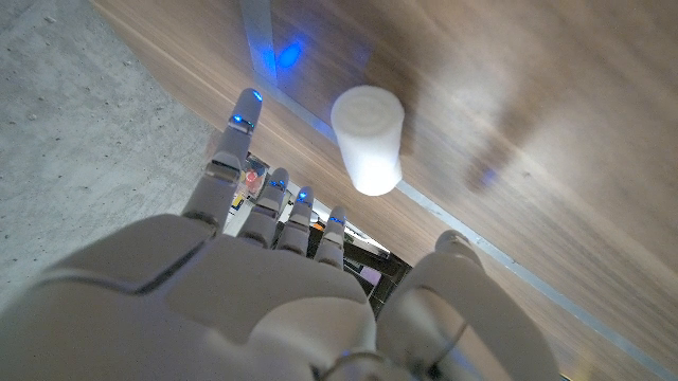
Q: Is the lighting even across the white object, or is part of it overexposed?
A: It isn't even; the lower end of the white object is glowing bright and looks overexposed.
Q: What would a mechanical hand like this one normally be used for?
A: It is normally used by a robot to grasp and handle objects.
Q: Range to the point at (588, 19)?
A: 56mm
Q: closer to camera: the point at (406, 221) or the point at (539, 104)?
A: the point at (539, 104)
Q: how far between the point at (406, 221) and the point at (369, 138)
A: 163mm
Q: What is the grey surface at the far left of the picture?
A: A concrete-looking floor
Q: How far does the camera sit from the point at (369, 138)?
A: 107mm
